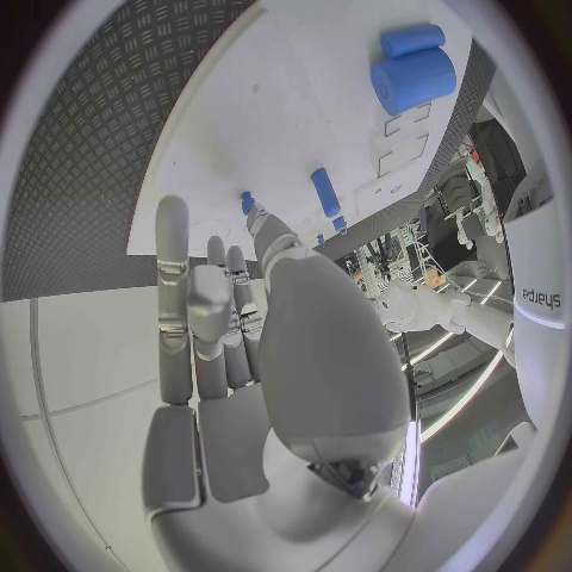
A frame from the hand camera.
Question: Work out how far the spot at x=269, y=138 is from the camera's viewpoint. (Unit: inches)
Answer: 4.1 inches

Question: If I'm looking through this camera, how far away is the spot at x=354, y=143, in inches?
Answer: 5.0 inches

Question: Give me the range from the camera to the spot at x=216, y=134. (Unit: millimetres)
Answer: 85 millimetres

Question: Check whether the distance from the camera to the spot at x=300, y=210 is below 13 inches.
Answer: yes

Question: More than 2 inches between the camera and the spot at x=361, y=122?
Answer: yes

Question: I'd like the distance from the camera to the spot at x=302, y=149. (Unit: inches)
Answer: 4.8 inches

